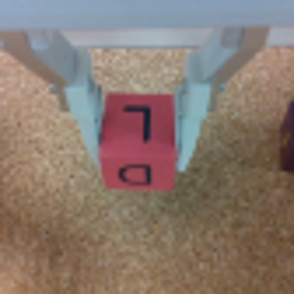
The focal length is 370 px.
The longest measurement of the pink block near (138, 152) is around 4.8 cm.
The true width of the pink block near (138, 152) is 3.4 cm.
The depth of the pink block near (138, 152) is 17.6 cm.
